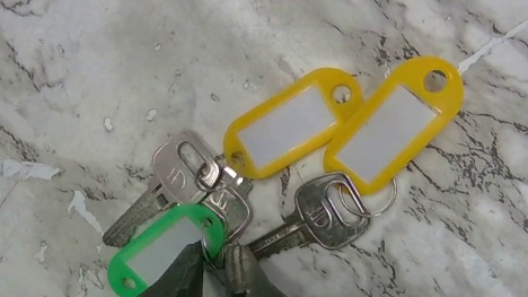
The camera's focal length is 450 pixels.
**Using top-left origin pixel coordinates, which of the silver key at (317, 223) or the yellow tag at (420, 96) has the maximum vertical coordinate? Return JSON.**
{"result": "the silver key"}

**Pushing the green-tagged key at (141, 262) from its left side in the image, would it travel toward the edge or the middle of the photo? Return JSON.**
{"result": "the middle"}

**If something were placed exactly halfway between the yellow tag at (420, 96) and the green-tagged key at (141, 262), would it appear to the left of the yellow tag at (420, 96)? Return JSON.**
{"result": "yes"}

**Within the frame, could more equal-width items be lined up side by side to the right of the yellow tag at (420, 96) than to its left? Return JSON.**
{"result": "no"}

